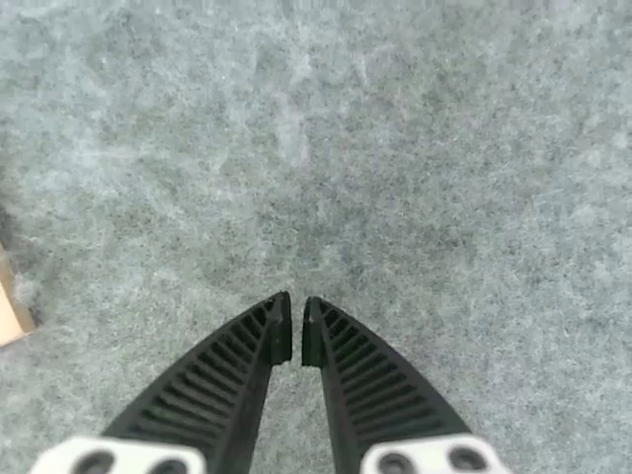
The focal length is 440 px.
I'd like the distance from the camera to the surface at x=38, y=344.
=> 15.1 centimeters
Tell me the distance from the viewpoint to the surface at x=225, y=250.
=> 15.7 centimeters
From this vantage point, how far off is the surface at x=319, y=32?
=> 16.3 centimeters
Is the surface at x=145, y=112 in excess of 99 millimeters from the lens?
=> yes
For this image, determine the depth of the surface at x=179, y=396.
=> 9.3 centimeters
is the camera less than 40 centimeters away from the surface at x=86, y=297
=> yes
